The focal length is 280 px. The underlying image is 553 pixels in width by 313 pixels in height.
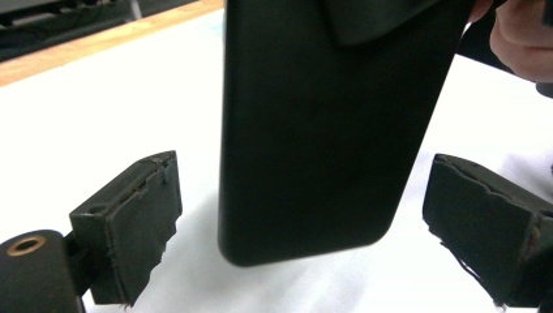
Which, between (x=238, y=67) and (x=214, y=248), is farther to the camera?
(x=214, y=248)

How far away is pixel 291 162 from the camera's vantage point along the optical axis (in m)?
0.094

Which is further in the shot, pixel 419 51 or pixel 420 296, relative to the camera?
pixel 420 296

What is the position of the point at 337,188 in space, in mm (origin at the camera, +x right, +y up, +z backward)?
(22, -12, -104)

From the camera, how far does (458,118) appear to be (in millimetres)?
325

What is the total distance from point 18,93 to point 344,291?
1.225 ft

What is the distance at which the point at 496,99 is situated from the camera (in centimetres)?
35.6

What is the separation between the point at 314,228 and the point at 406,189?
0.558 ft

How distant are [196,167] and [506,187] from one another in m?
0.220

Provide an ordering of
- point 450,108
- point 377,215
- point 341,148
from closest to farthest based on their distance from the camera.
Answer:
point 341,148
point 377,215
point 450,108

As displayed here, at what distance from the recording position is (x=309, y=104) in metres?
0.085

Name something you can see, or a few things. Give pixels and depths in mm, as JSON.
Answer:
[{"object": "phone case", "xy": [326, 124], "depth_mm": 90}]

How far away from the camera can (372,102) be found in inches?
3.60

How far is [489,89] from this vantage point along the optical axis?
0.372 metres

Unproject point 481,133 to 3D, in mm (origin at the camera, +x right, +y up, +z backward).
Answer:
(226, 25, -310)

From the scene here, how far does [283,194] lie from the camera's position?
0.328 feet

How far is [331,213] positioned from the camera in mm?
110

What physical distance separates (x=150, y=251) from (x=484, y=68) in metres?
0.497
